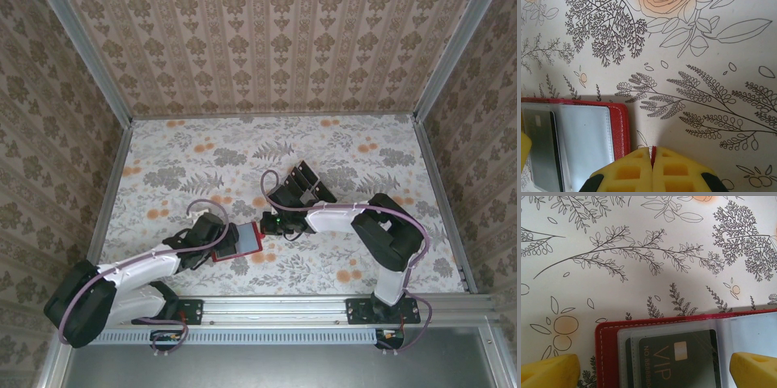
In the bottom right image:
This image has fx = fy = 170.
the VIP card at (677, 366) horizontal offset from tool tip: right 0.01 m
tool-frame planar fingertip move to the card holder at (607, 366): left 0.03 m, down 0.00 m
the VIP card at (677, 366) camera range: 0.10 m
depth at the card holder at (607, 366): 0.09 m
